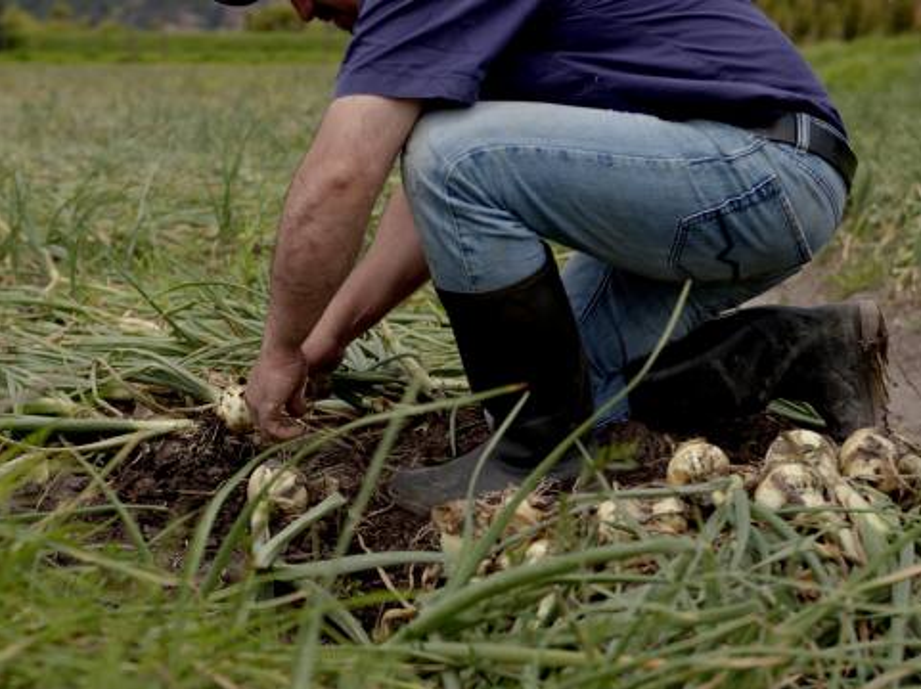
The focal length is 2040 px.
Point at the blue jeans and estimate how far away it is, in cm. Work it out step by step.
Location: (615, 217)
Edge pixels: (404, 190), (830, 240)
Apparent span = sqrt((830 - 404)**2 + (240 - 190)**2) = 429 px
Physical span ~ 55.9 cm
Depth = focal length * physical span / apparent span = 2040 * 55.9 / 429 = 265.8 cm
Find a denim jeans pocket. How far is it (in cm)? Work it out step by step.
Location: (741, 238)
Edge pixels: (671, 257), (797, 222)
Apparent span = sqrt((797 - 671)**2 + (257 - 222)**2) = 131 px
Physical span ~ 17.5 cm
Depth = focal length * physical span / apparent span = 2040 * 17.5 / 131 = 272.5 cm
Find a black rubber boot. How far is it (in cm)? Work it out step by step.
Location: (772, 368)
Edge pixels: (632, 391), (885, 355)
Apparent span = sqrt((885 - 632)**2 + (391 - 355)**2) = 256 px
Physical span ~ 36.5 cm
Depth = focal length * physical span / apparent span = 2040 * 36.5 / 256 = 290.9 cm
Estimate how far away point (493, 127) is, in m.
2.617
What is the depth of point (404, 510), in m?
2.751
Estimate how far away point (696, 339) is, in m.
2.948
